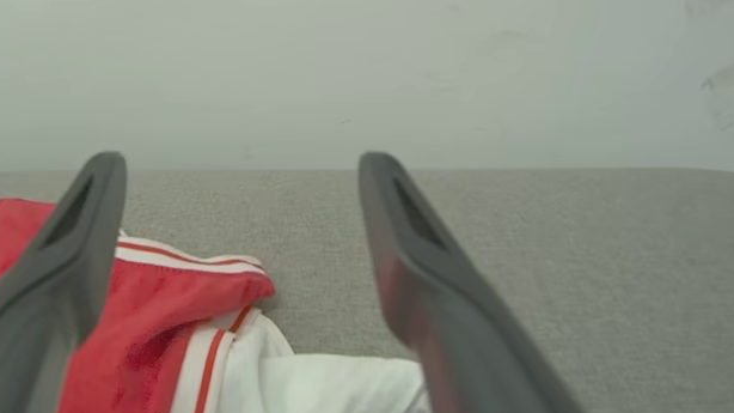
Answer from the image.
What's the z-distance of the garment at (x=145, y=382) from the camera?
~23.1 cm.
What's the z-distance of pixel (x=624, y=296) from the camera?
~35.9 cm.
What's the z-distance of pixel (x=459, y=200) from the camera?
~44.7 cm.
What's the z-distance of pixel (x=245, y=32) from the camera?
~59.3 cm.
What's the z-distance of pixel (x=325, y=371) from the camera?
~27.2 cm.
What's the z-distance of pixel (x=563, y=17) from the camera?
~60.5 cm.
